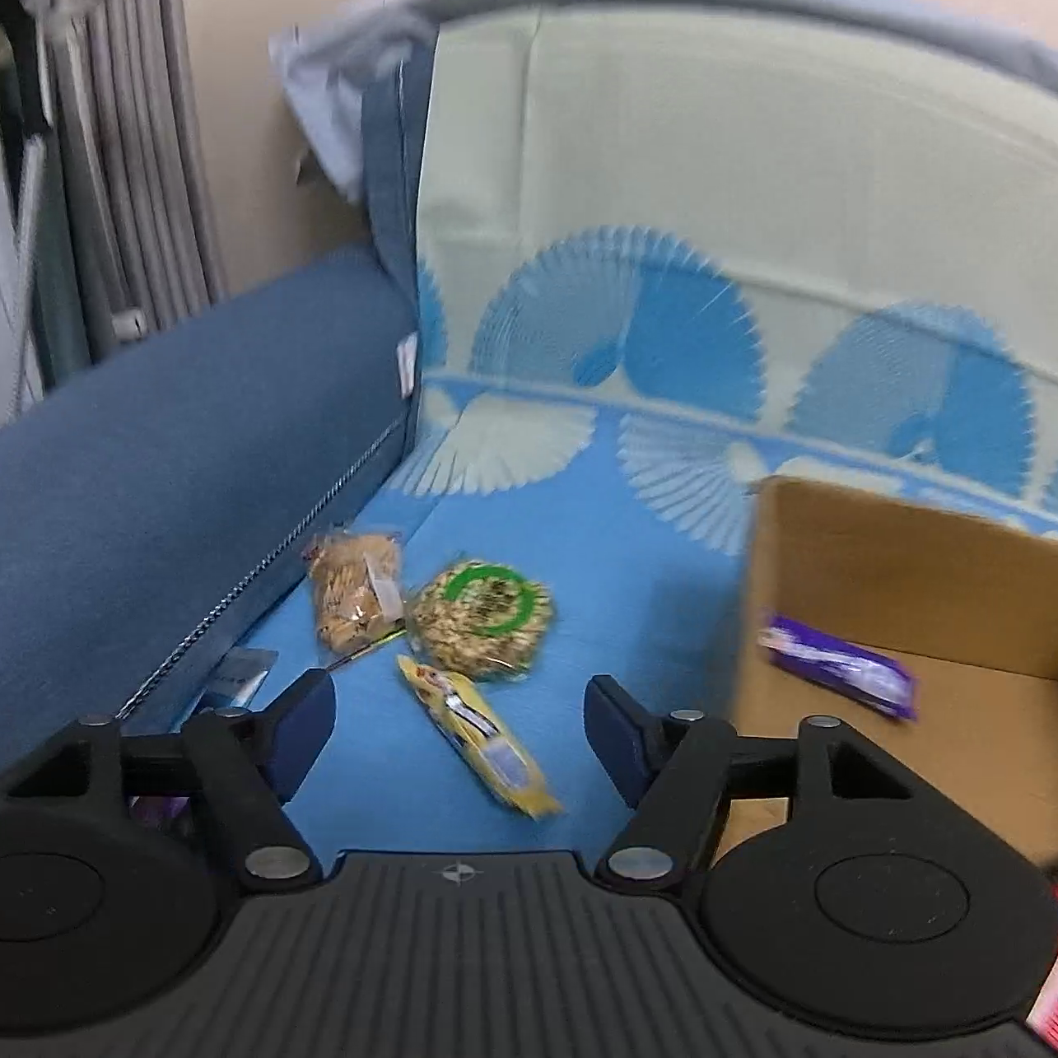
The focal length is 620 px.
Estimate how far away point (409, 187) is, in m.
0.527
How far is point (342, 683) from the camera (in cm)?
36.9
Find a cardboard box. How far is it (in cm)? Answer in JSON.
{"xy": [961, 565], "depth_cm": 26.0}
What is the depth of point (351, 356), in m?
0.486
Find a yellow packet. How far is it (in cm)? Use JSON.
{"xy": [475, 734], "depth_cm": 30.7}
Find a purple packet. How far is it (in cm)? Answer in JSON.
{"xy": [837, 668], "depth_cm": 28.6}
